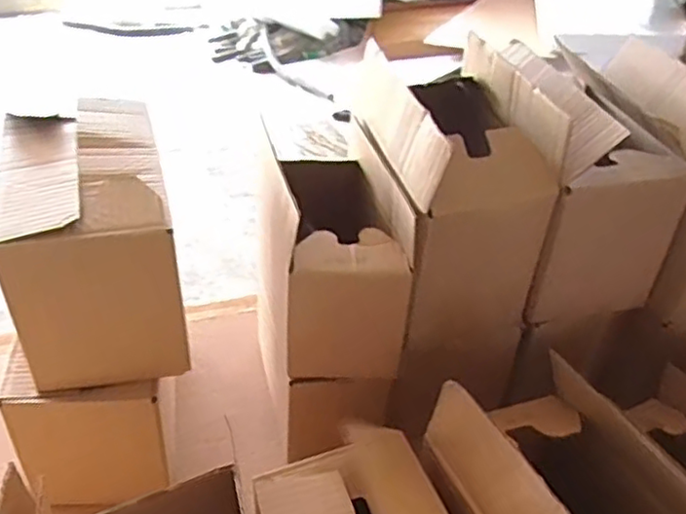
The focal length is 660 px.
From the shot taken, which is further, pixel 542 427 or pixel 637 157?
pixel 637 157

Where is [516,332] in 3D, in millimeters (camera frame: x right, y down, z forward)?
(176, 77, 674)

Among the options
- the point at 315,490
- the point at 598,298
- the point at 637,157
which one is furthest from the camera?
the point at 598,298

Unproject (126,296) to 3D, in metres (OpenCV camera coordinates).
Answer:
(-0.170, 0.031, 0.512)

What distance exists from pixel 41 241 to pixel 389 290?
279 mm

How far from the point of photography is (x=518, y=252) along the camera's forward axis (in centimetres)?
61.5

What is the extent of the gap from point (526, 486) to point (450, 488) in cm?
8.3

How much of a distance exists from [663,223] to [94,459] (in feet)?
1.892

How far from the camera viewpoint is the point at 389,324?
0.598 meters

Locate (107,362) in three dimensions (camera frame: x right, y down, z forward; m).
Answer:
(-0.196, 0.088, 0.543)

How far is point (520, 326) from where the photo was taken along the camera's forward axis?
67.2 centimetres

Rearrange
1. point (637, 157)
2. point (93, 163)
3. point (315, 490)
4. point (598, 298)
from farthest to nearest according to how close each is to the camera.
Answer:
point (598, 298) > point (637, 157) > point (93, 163) > point (315, 490)

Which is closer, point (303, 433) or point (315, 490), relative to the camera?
point (315, 490)

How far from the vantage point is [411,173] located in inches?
21.73

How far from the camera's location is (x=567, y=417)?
54.3 cm

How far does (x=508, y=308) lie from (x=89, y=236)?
395mm

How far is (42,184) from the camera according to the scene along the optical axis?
518mm

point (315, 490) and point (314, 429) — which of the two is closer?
point (315, 490)

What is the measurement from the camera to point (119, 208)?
0.498 m

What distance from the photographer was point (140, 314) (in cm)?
52.6

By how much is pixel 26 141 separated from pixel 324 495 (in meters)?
0.399

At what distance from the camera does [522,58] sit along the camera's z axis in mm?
689

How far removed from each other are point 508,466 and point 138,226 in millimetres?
316
